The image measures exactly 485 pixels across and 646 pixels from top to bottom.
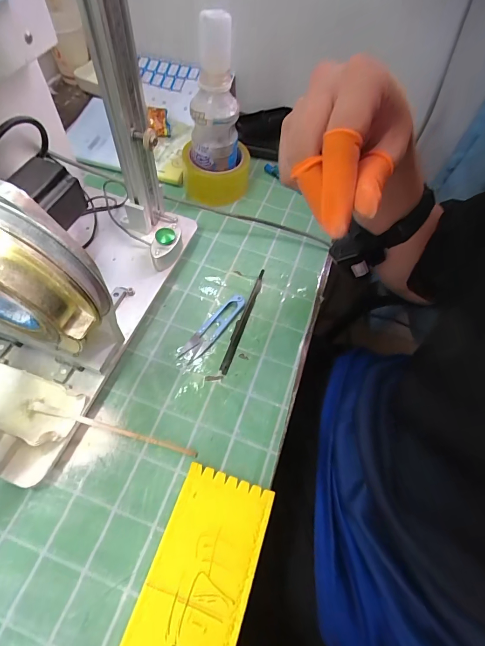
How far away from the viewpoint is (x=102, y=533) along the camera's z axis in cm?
29.6

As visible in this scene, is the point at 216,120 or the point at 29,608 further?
the point at 216,120

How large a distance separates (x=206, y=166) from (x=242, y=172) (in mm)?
53

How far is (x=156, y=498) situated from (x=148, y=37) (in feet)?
2.083

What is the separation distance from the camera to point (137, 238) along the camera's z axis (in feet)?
1.421

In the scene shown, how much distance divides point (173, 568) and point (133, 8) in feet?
2.034

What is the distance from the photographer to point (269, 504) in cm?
30.7

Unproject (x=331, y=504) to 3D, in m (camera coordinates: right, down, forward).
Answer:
(0.100, 0.204, 0.385)

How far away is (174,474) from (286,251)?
312 mm

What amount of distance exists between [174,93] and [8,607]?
0.704m

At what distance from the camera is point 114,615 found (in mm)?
269

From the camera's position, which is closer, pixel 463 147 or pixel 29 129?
pixel 29 129

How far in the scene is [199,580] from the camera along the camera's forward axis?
27.6 centimetres

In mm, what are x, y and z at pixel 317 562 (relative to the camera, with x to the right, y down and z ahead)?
(84, 268, 385)

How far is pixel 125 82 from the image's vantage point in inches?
11.98

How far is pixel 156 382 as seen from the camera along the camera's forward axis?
370 millimetres

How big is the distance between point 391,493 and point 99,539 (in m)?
0.268

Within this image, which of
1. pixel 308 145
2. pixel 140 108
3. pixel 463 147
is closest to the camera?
pixel 308 145

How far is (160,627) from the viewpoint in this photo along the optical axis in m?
0.259

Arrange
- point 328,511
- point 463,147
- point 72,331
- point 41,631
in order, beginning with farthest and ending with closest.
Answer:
point 463,147
point 328,511
point 41,631
point 72,331

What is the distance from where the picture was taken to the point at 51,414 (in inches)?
12.49

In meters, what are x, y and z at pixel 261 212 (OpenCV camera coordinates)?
(0.029, -0.162, 0.506)

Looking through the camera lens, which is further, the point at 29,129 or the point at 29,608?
the point at 29,129
